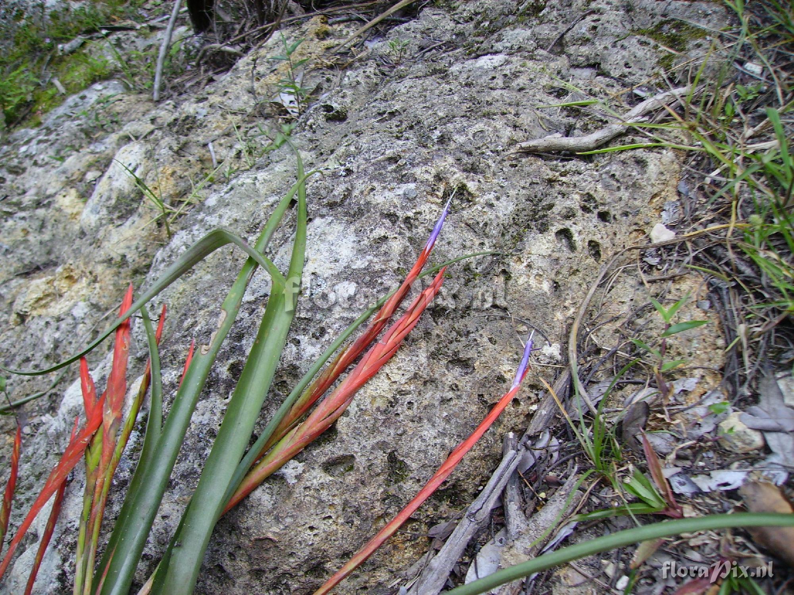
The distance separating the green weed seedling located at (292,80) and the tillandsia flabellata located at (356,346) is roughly 50.1 cm.
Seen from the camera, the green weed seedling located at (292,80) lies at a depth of 85.0 cm.
